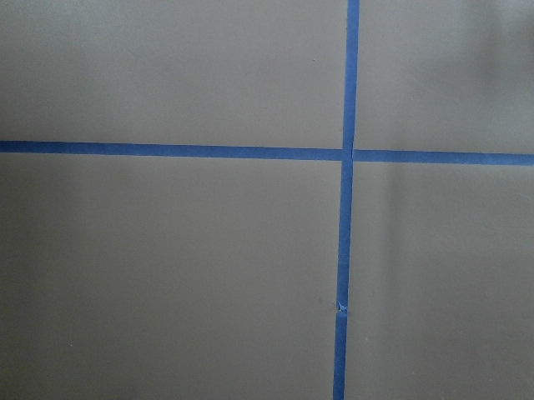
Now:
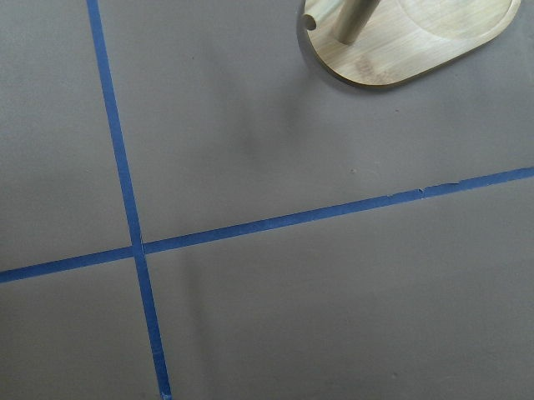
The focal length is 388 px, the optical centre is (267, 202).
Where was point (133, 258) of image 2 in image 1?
[340, 162]
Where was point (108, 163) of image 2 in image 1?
[336, 57]
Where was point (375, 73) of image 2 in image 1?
out of view
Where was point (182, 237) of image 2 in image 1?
[395, 151]
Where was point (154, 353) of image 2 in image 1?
[340, 262]
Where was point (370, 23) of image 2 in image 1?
out of view
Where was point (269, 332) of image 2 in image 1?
[460, 269]
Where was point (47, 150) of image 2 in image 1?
[277, 29]
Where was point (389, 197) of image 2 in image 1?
out of view
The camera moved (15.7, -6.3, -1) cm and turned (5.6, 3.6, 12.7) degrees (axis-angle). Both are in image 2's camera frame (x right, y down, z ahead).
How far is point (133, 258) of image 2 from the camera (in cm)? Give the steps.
Same point in image 1: (340, 162)
Lens distortion: small
Without the rotation = (340, 162) rotated by (-5.6, -3.6, -12.7) degrees = (309, 188)
Parallax in x = 309 - 133 = 176 px
Pixels from centre = 309 - 267 = 42 px
Depth = (focal length × move right - pixels from centre × move ahead) / parallax = (388 × 15.7 - 42 × (-1)) / 176 = (6091.6 - (-42)) / 176 = 6133.6 / 176 = 34.9 cm
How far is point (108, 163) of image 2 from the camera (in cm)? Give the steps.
Same point in image 1: (336, 57)
Lens distortion: small
Without the rotation = (336, 57) rotated by (-5.6, -3.6, -12.7) degrees = (281, 91)
Parallax in x = 281 - 108 = 173 px
Pixels from centre = 281 - 267 = 14 px
Depth = (focal length × move right - pixels from centre × move ahead) / parallax = (388 × 15.7 - 14 × (-1)) / 173 = (6091.6 - (-14)) / 173 = 6105.6 / 173 = 35.3 cm
